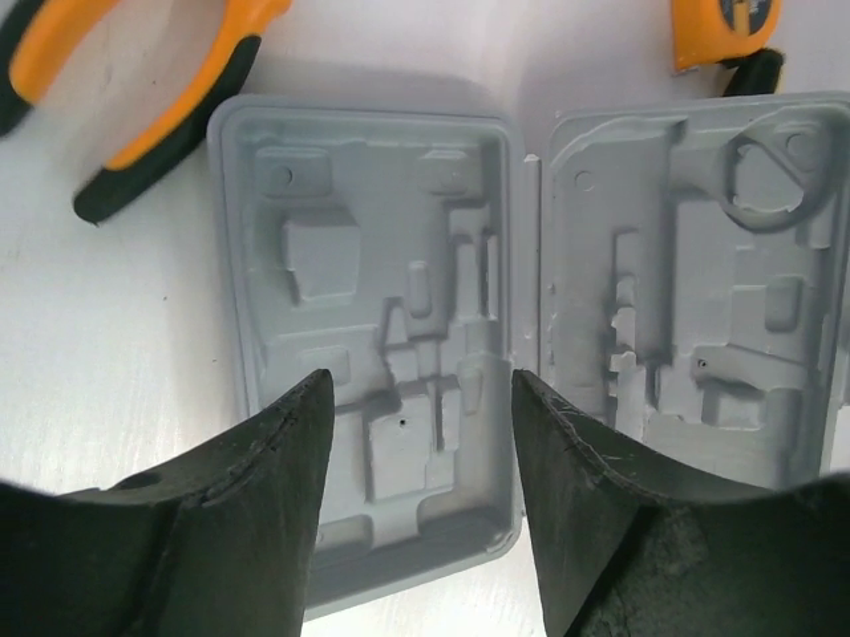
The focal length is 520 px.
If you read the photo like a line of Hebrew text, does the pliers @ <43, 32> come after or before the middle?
after
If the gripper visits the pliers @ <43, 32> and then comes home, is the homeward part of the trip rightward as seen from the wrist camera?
yes
